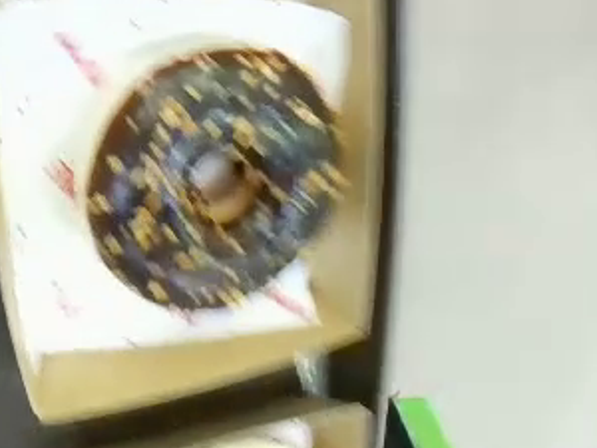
The paper box @ <74, 385> and the sprinkled chocolate donut @ <215, 176>: distance? A rough figure will do.
0.09 meters
Across, is the sprinkled chocolate donut @ <215, 176> bigger than 0.04 meters? (yes/no)
yes
So how far away from us is the sprinkled chocolate donut @ <215, 176> in this picture? A rough figure will do.
0.23 meters
